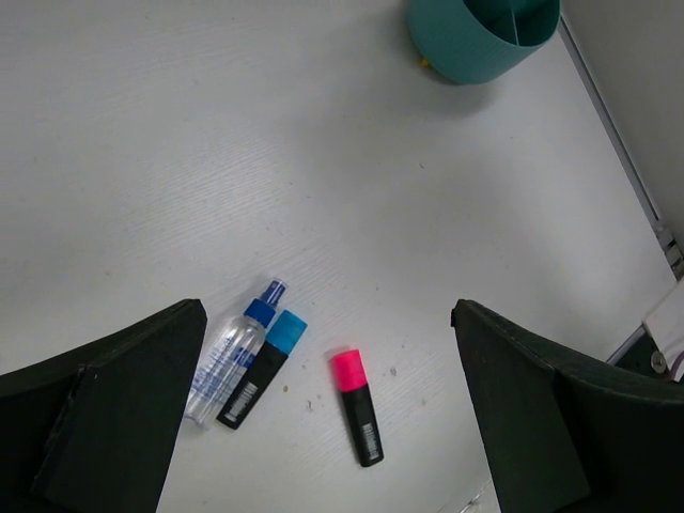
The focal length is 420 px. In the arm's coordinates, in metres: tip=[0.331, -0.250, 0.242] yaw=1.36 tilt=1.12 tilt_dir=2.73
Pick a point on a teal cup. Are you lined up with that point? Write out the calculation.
Teal cup: at (471, 40)
Where the gripper would land if it went straight down: (237, 329)
Error right in the picture ≈ 0.200 m
Error up in the picture ≈ 0.277 m
Picture right, in the arm's axes = (cos(yaw), sin(yaw)) = (cos(1.36), sin(1.36)) = (0.209, 0.978)
Picture up, in the arm's axes = (-sin(yaw), cos(yaw)) = (-0.978, 0.209)
Move = error right × picture right + error up × picture up = 0.200 × (0.209, 0.978) + 0.277 × (-0.978, 0.209) = (-0.229, 0.253) m
Target = tip + move = (0.331, -0.250) + (-0.229, 0.253) = (0.102, 0.003) m
Length of the move = √((-0.229)² + 0.253²) = 0.341 m
Lined up (within 0.02 m)? 0.341 ≥ 0.02, so no
